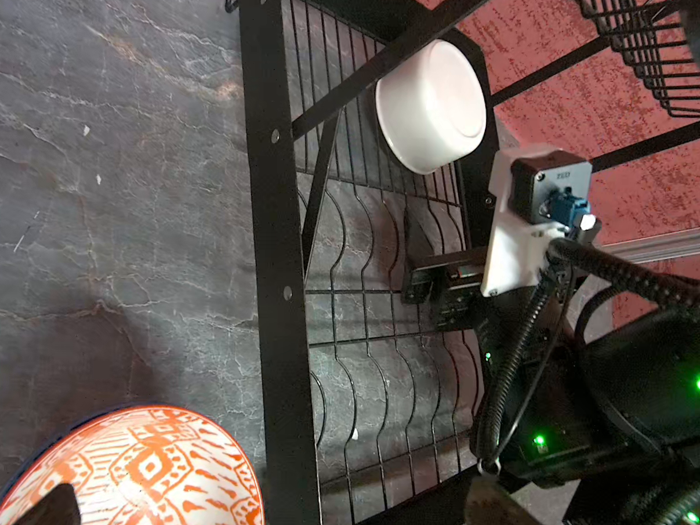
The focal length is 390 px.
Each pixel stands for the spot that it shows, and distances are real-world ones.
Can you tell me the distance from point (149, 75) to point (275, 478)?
26.6 cm

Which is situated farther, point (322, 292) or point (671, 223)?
point (671, 223)

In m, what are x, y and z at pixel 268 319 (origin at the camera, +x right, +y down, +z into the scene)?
(-0.055, 0.035, 0.251)

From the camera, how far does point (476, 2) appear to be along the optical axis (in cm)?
16.8

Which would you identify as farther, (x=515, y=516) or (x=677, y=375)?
(x=677, y=375)

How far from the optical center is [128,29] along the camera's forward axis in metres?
0.248

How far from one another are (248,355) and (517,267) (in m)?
0.191

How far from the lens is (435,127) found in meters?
0.365

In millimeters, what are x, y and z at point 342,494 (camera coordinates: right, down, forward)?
(-8, 173, 310)

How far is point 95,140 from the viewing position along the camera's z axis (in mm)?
220

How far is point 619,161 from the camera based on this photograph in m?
0.376

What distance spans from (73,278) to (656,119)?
757 millimetres

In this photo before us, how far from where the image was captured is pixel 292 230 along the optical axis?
0.779ft

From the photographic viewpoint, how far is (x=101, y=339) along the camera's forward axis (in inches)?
7.97

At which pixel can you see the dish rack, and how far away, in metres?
(272, 235), 0.253 metres

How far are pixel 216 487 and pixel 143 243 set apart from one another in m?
0.142

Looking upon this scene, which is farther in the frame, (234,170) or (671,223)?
(671,223)

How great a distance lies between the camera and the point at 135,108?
0.242 meters
